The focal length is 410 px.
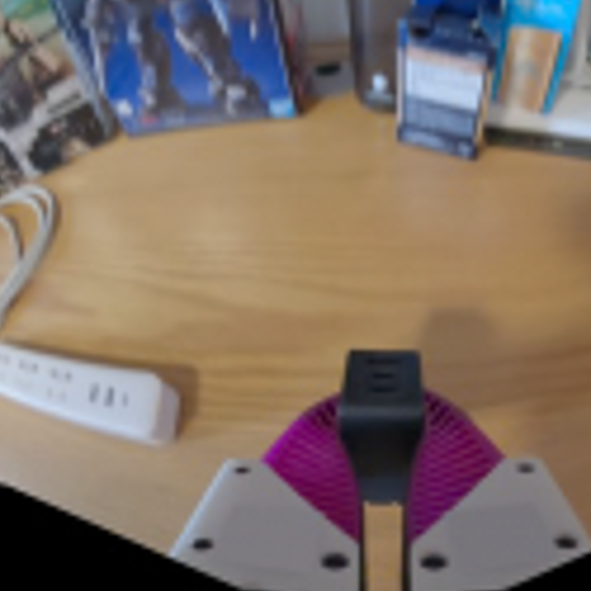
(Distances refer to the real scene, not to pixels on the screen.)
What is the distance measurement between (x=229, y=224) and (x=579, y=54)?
1.134ft

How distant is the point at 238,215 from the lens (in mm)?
320

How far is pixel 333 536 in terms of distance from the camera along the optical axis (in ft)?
0.252

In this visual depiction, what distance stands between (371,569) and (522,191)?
29.1 centimetres

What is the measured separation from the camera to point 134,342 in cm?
29.0

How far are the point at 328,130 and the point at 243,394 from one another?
0.767 ft

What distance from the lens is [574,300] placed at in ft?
0.771

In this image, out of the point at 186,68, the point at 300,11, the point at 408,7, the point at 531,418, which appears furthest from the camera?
the point at 300,11

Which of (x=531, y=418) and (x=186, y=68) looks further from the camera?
(x=186, y=68)

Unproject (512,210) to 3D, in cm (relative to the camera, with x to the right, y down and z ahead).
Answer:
(16.1, -6.1, 27.4)

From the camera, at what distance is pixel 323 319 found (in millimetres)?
270

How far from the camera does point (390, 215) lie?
294 mm

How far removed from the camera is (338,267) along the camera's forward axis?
284mm

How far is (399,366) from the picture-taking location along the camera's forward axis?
13.6cm

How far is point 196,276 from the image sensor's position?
0.996 ft

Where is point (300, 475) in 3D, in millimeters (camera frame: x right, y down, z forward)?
(-1, 47, 102)

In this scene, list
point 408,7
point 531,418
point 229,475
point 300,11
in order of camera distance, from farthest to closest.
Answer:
point 300,11, point 408,7, point 531,418, point 229,475

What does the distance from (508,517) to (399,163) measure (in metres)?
0.290

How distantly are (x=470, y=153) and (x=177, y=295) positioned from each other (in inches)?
9.91

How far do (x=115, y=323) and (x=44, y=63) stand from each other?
26.0 centimetres

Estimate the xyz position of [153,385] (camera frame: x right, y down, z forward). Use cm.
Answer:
(-8.9, 5.7, 24.2)

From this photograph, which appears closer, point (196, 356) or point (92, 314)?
point (196, 356)

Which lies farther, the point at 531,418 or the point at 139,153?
the point at 139,153
